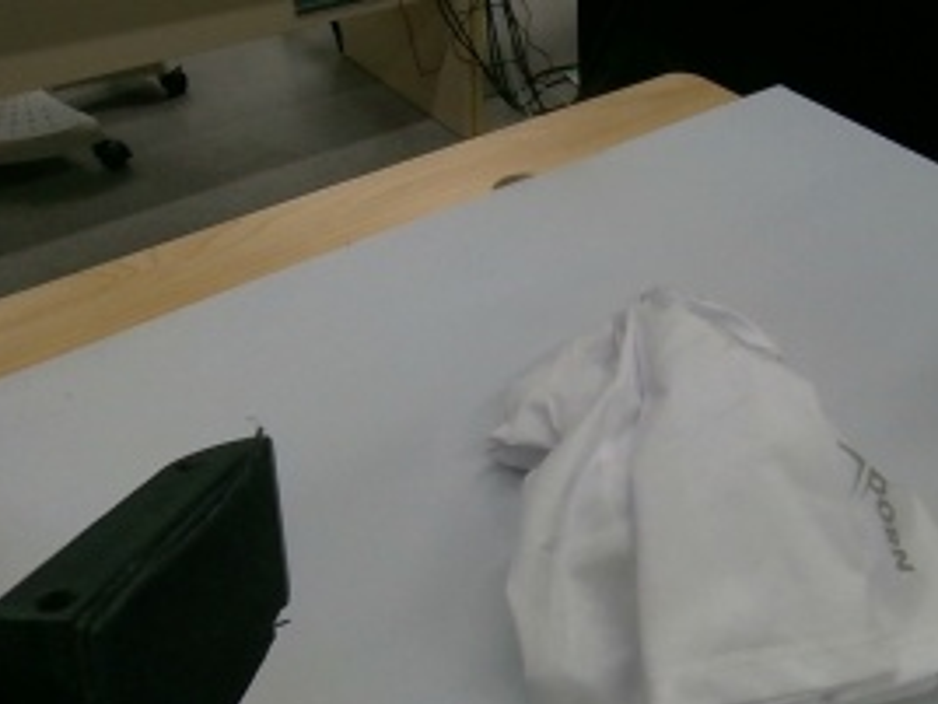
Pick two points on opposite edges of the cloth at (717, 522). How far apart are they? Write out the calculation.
Actual size ≈ 13.3 cm
Edges: (514, 617), (864, 455)
Size in pixels = √((864 − 514)² + (617 − 455)²) = 386 px
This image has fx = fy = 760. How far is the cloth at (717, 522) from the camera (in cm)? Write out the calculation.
Distance from the camera = focal length × actual size / size in pixels = 760 × 13.3 / 386 = 26.2 cm
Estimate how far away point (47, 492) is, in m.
0.325
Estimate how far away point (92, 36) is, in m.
1.186
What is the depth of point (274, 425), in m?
0.356
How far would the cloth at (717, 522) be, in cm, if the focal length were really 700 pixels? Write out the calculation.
Distance from the camera = focal length × actual size / size in pixels = 700 × 13.3 / 386 = 24.1 cm
